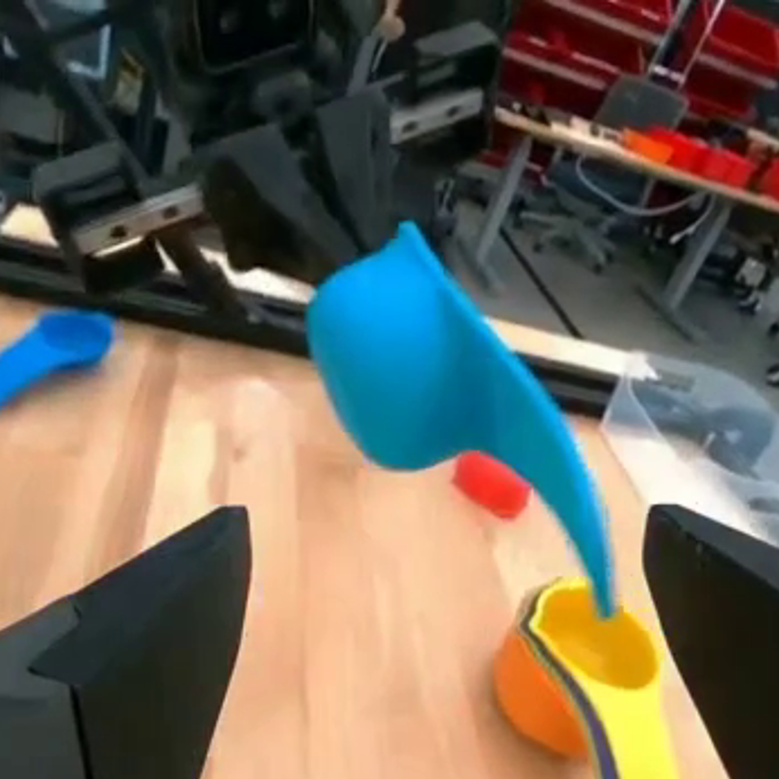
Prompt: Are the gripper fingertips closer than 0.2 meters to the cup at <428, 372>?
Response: yes

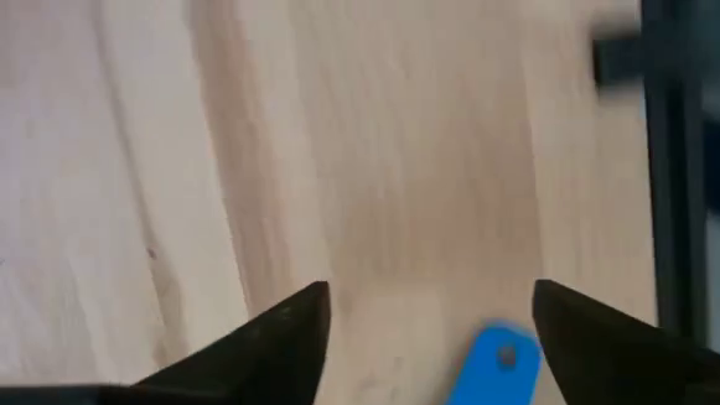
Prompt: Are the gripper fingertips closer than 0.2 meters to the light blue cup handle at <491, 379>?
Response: yes

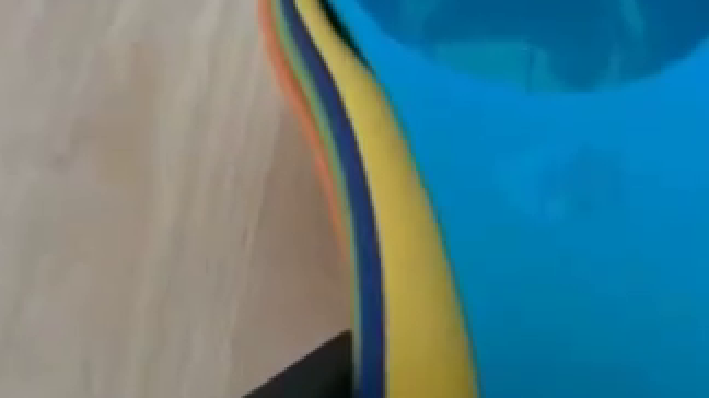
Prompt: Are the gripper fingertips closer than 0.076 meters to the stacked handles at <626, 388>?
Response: yes

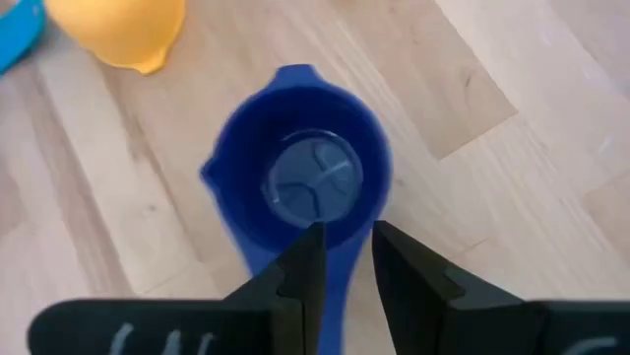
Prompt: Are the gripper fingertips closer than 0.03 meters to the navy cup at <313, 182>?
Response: no

